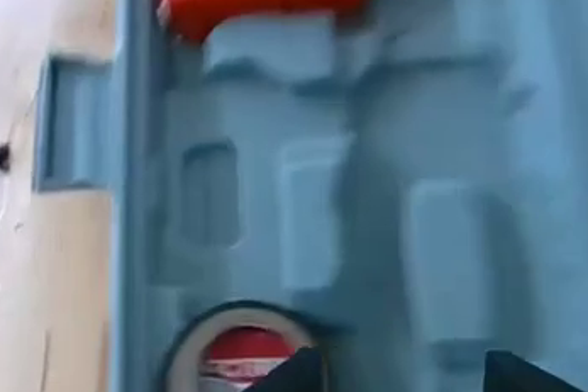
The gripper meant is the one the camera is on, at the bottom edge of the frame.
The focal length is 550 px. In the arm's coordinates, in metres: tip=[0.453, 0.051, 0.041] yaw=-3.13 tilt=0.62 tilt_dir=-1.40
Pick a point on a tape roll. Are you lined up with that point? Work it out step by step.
Tape roll: at (239, 362)
Going straight down, the gripper lands at: (408, 387)
Gap right in the picture ≈ -0.044 m
Gap up in the picture ≈ 0.007 m
Picture right, in the arm's axes = (cos(yaw), sin(yaw)) = (cos(-3.13), sin(-3.13)) = (-1.000, -0.012)
Picture up, in the arm's axes = (-sin(yaw), cos(yaw)) = (0.012, -1.000)
Move = gap right · picture right + gap up · picture up = -0.044 · (-1.000, -0.012) + 0.007 · (0.012, -1.000) = (0.044, -0.006) m
Goal = tip + move = (0.453, 0.051) + (0.044, -0.006) = (0.497, 0.045) m
Distance to move = √(0.044² + (-0.006)²) = 0.044 m
Lined up (within 0.02 m)? 0.044 ≥ 0.02, so no
